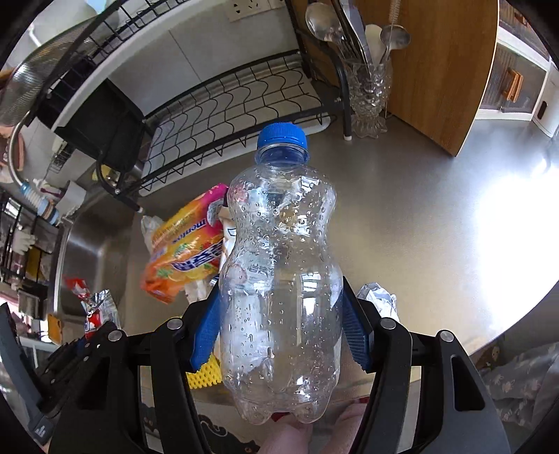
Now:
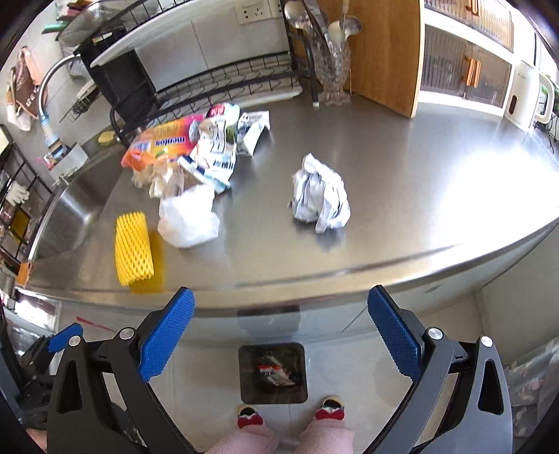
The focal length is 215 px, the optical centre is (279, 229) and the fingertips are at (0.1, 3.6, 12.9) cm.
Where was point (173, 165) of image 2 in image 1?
[202, 274]
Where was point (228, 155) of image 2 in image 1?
[264, 255]
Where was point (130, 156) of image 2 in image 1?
[149, 285]
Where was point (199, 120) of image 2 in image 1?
[216, 200]
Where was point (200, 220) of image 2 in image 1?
[250, 347]
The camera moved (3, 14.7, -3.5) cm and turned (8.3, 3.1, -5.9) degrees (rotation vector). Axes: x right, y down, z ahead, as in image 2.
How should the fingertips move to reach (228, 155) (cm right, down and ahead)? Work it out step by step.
Same point in image 1: (264, 255)
Lens distortion: small
Without the rotation = (264, 255) rotated by (-8.3, -3.1, 5.9) degrees = (247, 285)
Shift in y = 285 - 155 = 130 px
Pixels from centre = 285 - 229 = 56 px
Depth = (focal length * move down - pixels from centre * move ahead) / shift = (215 * 14.7 - 56 * (-3.5)) / 130 = (3160.5 - (-196)) / 130 = 3356.5 / 130 = 25.8 cm
Right of the camera ~ -6.5 cm
Down from the camera ~ -9.5 cm
Offset = (right, down, depth) - fingertips = (-6.5, -9.5, 25.8) - (0.1, 3.6, 12.9) = (-6.6, -13.1, 12.9) cm
If I closed now, would that point be between the fingertips? no
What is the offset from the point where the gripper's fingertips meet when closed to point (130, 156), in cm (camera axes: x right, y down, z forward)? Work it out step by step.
Same point in image 1: (149, 285)
Lens distortion: too large to triangulate
Depth ~ 17.9 cm
Right of the camera ~ -15.8 cm
Down from the camera ~ -7.7 cm
Offset = (right, down, depth) - fingertips = (-15.8, -7.7, 17.9) - (0.1, 3.6, 12.9) = (-15.9, -11.3, 5.0) cm
If I closed now, would that point be between the fingertips? no
